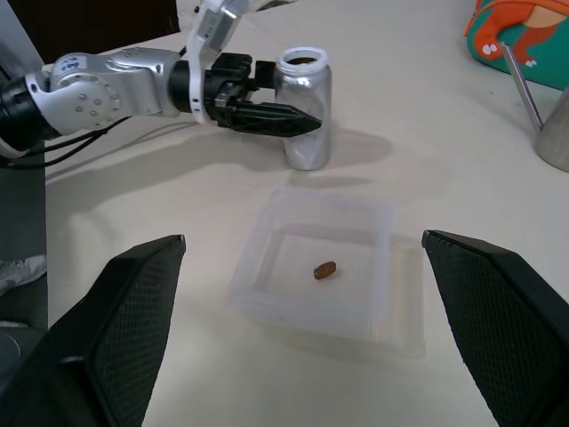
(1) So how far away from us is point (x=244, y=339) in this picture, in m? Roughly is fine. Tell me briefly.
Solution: From the viewpoint of this photo, point (x=244, y=339) is 0.26 m away.
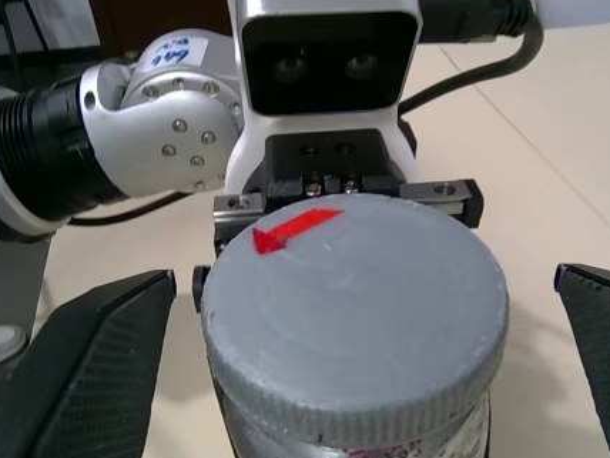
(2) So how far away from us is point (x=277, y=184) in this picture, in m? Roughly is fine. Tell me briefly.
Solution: From the viewpoint of this photo, point (x=277, y=184) is 0.15 m away.
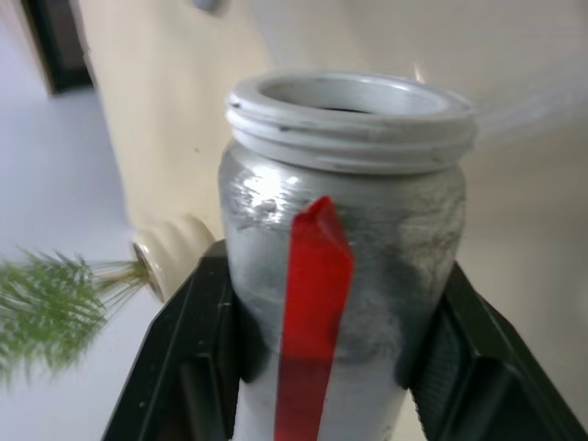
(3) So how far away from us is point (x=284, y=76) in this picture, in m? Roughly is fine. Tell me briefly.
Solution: From the viewpoint of this photo, point (x=284, y=76) is 0.07 m away.
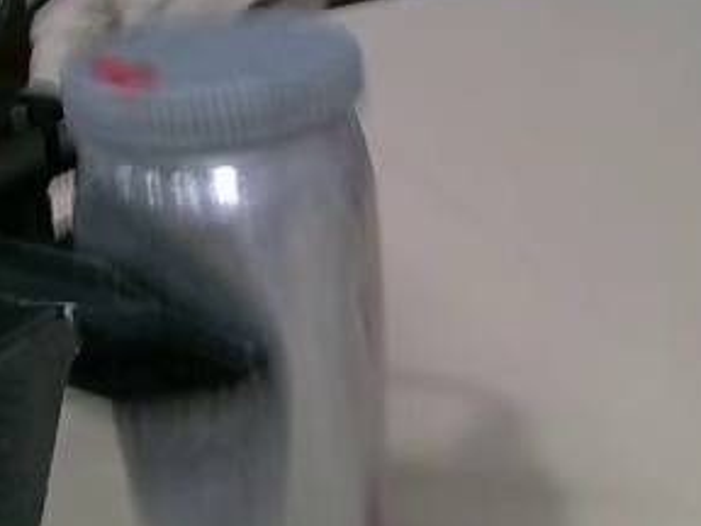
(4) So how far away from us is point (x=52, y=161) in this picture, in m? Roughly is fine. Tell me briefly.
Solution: From the viewpoint of this photo, point (x=52, y=161) is 0.22 m away.
